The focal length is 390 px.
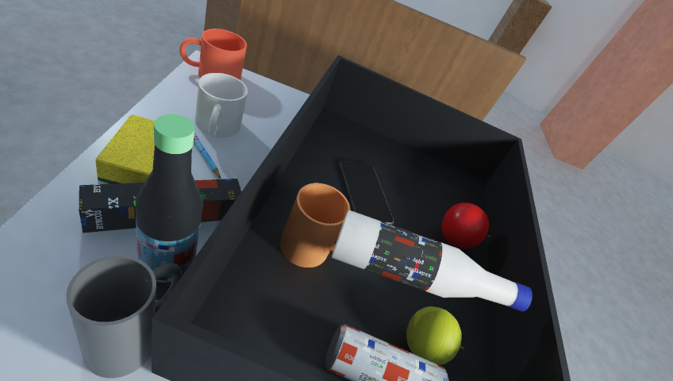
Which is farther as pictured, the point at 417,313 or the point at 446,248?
the point at 417,313

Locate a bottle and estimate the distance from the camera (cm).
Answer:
(422, 263), 42.9 cm

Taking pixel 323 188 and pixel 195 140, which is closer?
pixel 323 188

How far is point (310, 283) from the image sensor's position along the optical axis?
520mm

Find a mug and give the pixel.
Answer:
(216, 55)

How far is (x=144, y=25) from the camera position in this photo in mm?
2409

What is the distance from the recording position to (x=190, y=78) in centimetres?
75.2

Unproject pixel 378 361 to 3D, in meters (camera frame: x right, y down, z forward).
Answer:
(0.045, 0.185, 0.420)

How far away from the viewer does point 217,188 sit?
0.527 metres

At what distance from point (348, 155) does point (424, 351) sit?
1.293 feet

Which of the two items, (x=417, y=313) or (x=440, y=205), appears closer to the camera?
(x=417, y=313)

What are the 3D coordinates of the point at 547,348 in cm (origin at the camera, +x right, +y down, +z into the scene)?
(24.2, 18.1, 44.5)

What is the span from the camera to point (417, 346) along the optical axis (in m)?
0.464

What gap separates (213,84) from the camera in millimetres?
668

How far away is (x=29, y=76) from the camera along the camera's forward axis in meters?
1.795

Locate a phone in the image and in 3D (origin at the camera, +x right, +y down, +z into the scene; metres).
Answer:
(365, 191), at (0.050, 0.002, 0.674)

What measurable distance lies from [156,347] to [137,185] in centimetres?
22.2

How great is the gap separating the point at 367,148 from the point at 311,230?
0.342 metres

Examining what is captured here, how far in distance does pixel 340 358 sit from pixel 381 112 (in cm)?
52.5

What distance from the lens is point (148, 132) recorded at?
0.562 m

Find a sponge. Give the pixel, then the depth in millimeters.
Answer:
[128, 153], 523 millimeters
